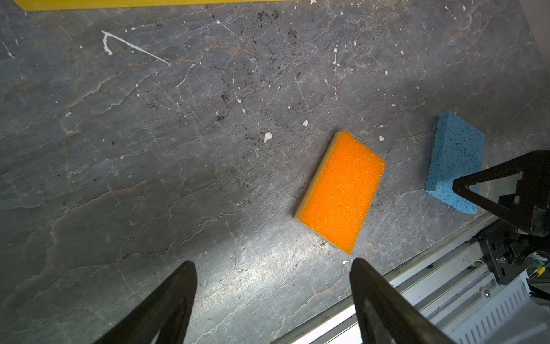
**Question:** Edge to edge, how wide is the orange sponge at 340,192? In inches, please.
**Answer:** Just about 2.9 in.

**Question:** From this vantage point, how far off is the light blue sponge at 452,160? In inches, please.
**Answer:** Roughly 10.7 in from the viewpoint.

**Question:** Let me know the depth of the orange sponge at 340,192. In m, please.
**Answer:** Its depth is about 0.215 m.

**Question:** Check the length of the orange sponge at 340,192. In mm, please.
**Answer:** I'd guess 112 mm.

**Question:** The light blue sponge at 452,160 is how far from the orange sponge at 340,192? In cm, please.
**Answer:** About 19.1 cm, straight-line.

